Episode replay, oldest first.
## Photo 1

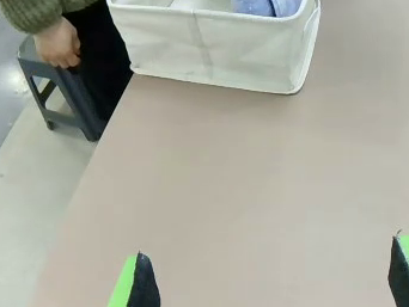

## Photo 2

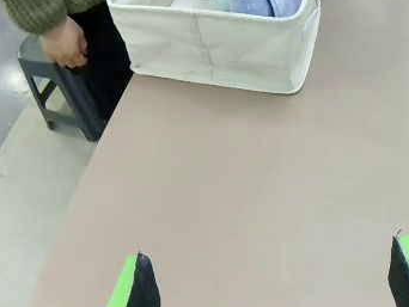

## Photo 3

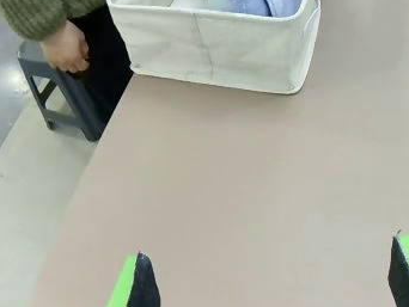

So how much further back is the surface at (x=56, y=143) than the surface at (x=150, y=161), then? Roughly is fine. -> The depth of the surface at (x=56, y=143) exceeds that of the surface at (x=150, y=161) by 47 in.
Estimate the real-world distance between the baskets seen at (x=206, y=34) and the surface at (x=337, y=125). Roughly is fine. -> Going straight from the baskets seen at (x=206, y=34) to the surface at (x=337, y=125) covers 9 in.
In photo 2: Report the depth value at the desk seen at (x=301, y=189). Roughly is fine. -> The scene depth at the desk seen at (x=301, y=189) is 21 in.
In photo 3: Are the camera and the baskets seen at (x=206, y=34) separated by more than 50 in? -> No.
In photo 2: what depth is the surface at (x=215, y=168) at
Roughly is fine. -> The photo places the surface at (x=215, y=168) at a depth of 22 in.
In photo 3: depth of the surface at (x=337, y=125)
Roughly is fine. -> In camera coordinates, the surface at (x=337, y=125) has a depth of 23 in.
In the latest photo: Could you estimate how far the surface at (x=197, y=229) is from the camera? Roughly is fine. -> Looking through the camera, the surface at (x=197, y=229) is about 21 in away.
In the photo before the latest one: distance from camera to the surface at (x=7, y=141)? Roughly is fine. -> From the lens, the surface at (x=7, y=141) is about 73 in away.
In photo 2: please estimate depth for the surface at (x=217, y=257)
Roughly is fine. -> Relative to the camera, the surface at (x=217, y=257) sits at a depth of 20 in.
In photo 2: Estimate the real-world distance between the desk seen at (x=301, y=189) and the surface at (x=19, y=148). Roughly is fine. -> The estimated distance from the surface at (x=19, y=148) to the desk seen at (x=301, y=189) is 63 in.
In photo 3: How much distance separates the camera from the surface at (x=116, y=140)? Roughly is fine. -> Looking through the camera, the surface at (x=116, y=140) is about 24 in away.
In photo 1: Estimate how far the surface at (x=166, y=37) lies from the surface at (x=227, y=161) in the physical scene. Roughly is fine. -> The estimated distance from the surface at (x=166, y=37) to the surface at (x=227, y=161) is 8 in.
